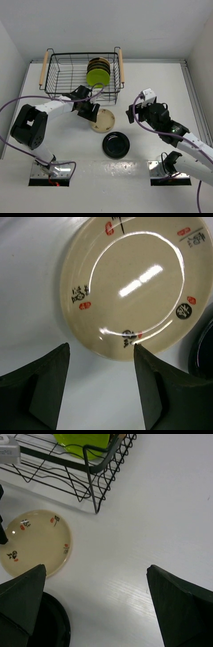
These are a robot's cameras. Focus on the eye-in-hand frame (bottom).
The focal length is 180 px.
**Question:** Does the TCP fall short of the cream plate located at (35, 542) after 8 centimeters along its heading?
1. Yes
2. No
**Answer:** 1.

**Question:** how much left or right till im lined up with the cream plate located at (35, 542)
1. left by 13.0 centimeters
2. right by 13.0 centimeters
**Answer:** 1.

